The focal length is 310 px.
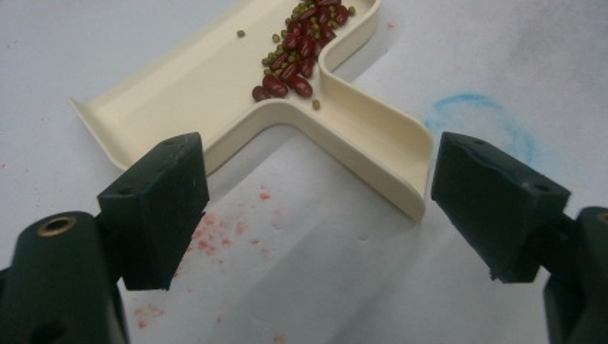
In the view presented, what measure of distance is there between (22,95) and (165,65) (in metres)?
0.104

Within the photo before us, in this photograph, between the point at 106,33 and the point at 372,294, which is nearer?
the point at 372,294

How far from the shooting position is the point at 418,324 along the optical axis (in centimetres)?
10.9

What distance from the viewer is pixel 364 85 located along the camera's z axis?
16.4 cm

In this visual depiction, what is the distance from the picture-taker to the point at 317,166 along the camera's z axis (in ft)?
0.478

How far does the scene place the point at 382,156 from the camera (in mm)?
143

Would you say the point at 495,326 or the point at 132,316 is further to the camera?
the point at 132,316

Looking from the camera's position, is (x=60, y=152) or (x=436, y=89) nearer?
(x=436, y=89)

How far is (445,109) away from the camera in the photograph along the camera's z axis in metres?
0.149

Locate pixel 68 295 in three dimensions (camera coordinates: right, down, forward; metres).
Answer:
(-0.040, 0.021, 0.052)

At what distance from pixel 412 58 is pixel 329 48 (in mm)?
47

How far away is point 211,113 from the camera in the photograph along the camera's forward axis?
0.172 meters

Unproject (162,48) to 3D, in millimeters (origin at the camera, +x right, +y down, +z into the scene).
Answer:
(-95, -84, 208)

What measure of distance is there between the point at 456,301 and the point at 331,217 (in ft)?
0.181

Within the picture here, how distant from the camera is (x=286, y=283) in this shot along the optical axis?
4.84 inches

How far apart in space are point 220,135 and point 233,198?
0.098 feet

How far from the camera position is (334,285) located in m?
0.120
